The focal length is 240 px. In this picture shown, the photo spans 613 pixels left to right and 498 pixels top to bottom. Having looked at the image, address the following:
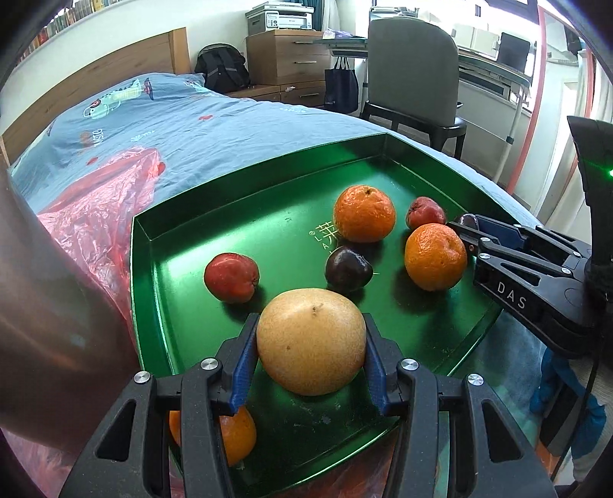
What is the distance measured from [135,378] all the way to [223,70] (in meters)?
1.652

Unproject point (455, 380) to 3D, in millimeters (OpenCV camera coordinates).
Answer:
(58, 48, 69)

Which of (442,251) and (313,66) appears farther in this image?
(313,66)

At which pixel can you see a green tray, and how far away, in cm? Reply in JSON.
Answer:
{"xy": [267, 179], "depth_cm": 22.0}

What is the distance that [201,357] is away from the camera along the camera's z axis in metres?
0.124

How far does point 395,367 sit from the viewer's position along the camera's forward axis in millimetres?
76

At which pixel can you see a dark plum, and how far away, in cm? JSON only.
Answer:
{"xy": [348, 268], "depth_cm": 13.6}

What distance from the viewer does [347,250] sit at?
0.141 m

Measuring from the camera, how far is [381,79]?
0.748 metres

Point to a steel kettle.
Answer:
(50, 306)

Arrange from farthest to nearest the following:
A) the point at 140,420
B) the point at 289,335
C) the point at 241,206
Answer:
the point at 241,206 → the point at 289,335 → the point at 140,420

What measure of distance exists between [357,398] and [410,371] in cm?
5.1

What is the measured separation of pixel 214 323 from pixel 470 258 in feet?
0.666

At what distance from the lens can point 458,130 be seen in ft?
2.568

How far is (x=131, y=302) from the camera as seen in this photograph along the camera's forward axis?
0.112 meters

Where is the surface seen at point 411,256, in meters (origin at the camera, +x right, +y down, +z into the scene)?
(0.065, -0.001, 0.138)

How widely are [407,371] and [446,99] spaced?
38.71 inches

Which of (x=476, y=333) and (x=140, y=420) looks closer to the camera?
(x=140, y=420)

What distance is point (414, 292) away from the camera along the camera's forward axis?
149 mm

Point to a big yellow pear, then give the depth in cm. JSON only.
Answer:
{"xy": [310, 340], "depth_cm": 8.9}

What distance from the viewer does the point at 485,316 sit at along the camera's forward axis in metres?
0.131
